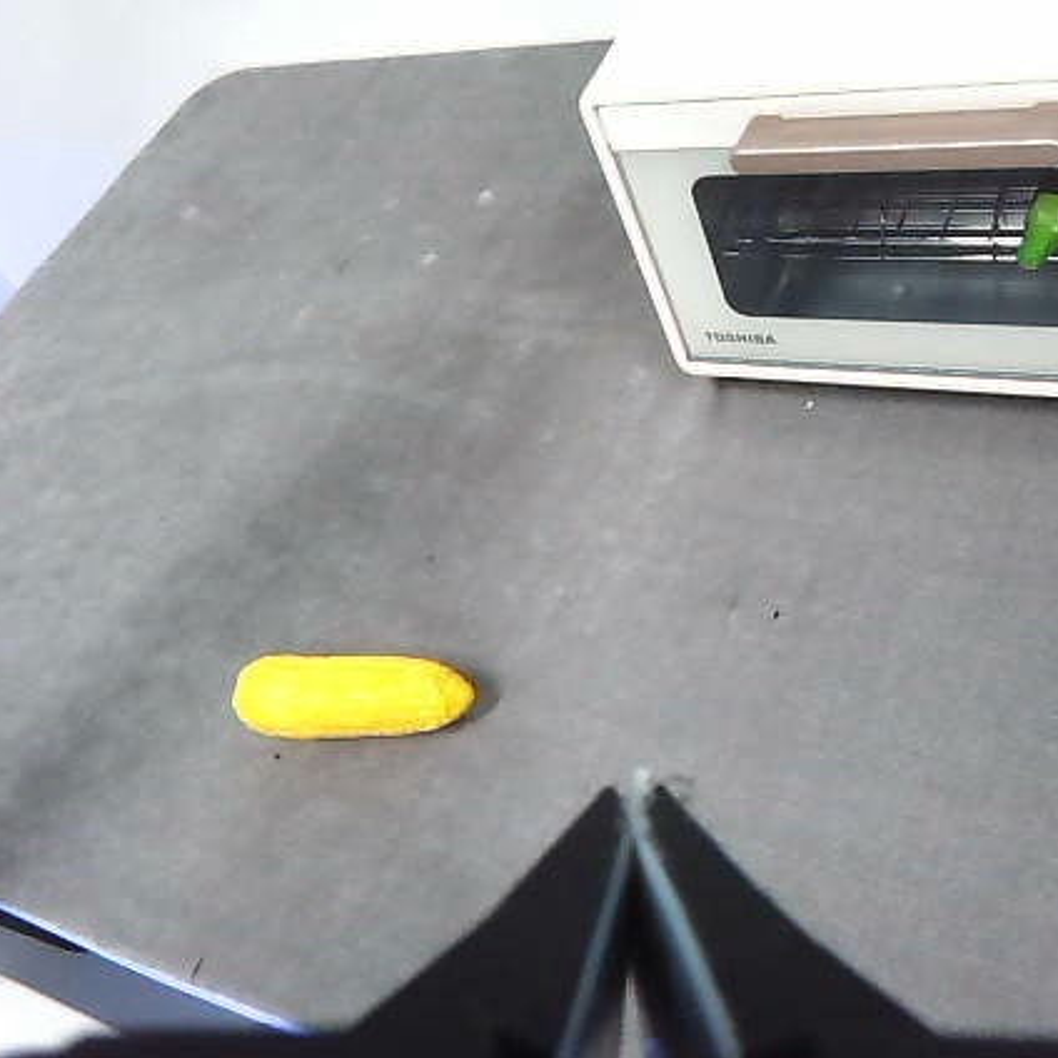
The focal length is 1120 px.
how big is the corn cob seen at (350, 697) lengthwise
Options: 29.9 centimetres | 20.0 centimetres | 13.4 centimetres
13.4 centimetres

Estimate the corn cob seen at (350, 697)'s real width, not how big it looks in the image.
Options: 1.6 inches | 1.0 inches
1.6 inches

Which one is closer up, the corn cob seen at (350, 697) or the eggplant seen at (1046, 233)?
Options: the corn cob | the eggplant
the eggplant

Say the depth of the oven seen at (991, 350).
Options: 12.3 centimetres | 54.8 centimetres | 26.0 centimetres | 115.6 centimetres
54.8 centimetres

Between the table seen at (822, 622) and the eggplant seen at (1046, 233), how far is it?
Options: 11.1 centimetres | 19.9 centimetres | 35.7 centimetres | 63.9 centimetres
19.9 centimetres

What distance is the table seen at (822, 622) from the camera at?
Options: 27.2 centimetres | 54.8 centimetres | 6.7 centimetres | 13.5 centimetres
54.8 centimetres

